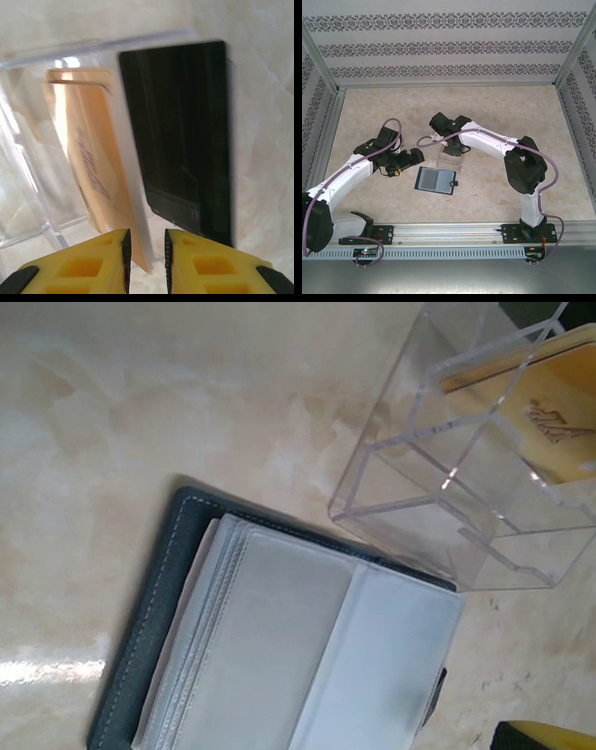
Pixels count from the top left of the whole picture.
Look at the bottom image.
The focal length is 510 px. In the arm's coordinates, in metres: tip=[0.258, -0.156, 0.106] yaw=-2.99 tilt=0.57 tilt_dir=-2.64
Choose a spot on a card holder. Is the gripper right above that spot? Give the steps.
Card holder: at (248, 669)
Spot straight below the gripper: (98, 594)
Gap right in the image ~ 0.051 m
Gap up in the image ~ -0.035 m
Image right, in the arm's axes = (cos(yaw), sin(yaw)) = (cos(-2.99), sin(-2.99)) = (-0.989, -0.151)
Image up, in the arm's axes = (-sin(yaw), cos(yaw)) = (0.151, -0.989)
Move = gap right * image right + gap up * image up = 0.051 * (-0.989, -0.151) + (-0.035) * (0.151, -0.989) = (-0.056, 0.027) m
Goal = tip + move = (0.258, -0.156) + (-0.056, 0.027) = (0.202, -0.129) m
Length of the move = sqrt((-0.056)**2 + 0.027**2) = 0.062 m
Lined up (within 0.02 m)? 0.062 >= 0.02, so no
